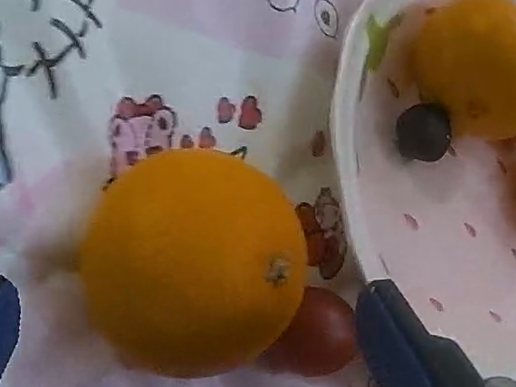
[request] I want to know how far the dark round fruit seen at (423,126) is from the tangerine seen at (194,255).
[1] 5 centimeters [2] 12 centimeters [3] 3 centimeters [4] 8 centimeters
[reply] 2
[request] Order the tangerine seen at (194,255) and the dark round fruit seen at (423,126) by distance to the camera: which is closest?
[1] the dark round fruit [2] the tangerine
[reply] 2
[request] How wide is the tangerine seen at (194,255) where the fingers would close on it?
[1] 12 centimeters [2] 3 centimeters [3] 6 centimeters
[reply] 3
